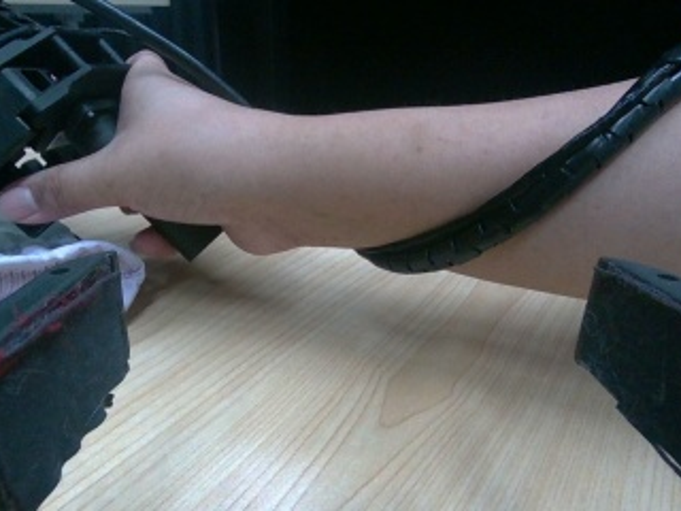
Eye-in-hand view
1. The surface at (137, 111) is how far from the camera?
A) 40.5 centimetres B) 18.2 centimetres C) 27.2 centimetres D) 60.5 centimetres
B) 18.2 centimetres
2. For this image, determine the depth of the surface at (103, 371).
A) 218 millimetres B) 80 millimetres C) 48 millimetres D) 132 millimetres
B) 80 millimetres
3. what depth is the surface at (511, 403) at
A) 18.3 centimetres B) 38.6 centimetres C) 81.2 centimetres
A) 18.3 centimetres
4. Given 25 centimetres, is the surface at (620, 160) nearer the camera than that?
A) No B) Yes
B) Yes
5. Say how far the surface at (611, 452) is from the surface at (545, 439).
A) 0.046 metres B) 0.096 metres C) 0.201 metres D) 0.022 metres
D) 0.022 metres
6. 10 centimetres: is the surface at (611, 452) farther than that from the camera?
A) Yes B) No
A) Yes
